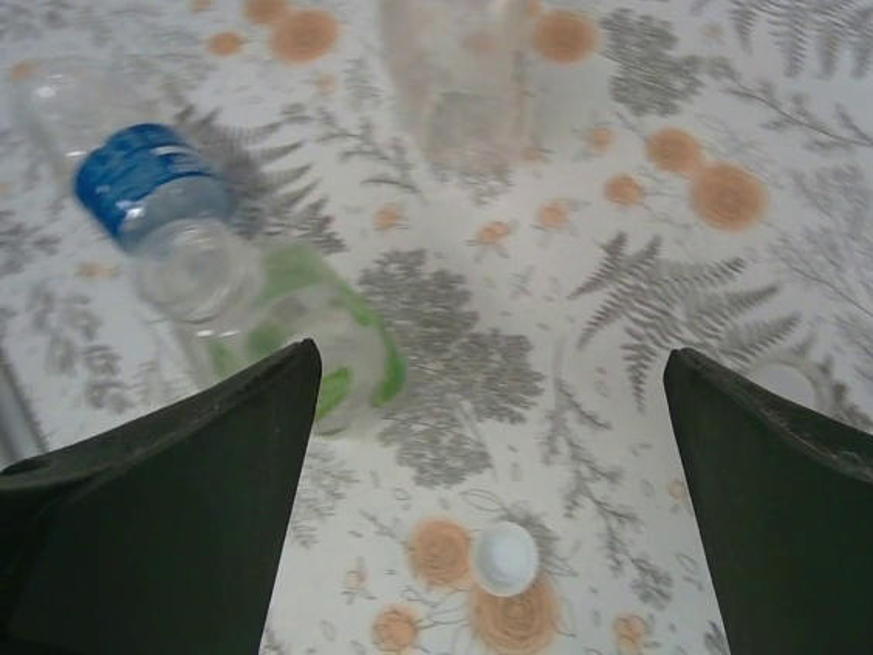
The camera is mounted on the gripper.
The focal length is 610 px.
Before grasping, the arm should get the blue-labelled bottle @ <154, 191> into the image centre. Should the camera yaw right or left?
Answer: Left
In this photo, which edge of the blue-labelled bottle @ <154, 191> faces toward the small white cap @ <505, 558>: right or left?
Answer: Right
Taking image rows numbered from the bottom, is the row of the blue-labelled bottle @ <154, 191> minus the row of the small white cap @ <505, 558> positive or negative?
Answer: Positive
